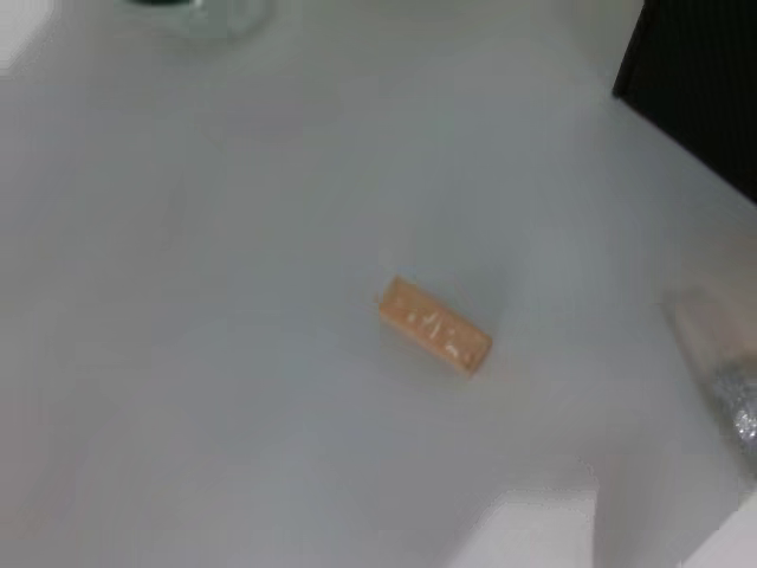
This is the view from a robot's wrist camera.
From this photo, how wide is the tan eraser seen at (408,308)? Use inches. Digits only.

0.5

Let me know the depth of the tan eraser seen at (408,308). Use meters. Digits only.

0.202

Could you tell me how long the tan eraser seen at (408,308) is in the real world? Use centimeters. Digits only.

3.3

